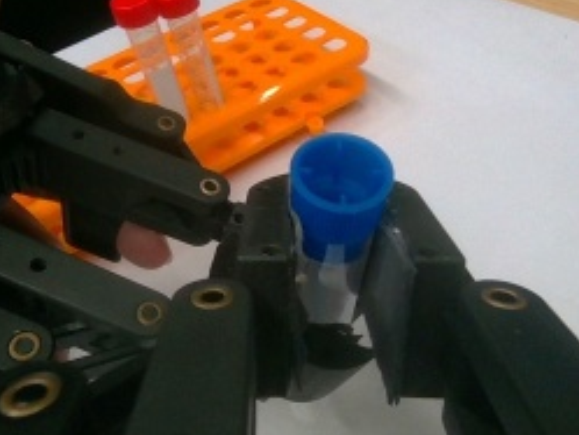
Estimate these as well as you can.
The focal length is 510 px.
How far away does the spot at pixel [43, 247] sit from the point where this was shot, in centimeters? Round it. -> 10
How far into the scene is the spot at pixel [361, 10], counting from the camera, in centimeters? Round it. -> 44
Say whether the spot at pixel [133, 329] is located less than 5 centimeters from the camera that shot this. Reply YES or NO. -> NO
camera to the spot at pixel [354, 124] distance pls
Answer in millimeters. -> 338
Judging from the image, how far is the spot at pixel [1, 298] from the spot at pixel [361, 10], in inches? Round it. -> 16
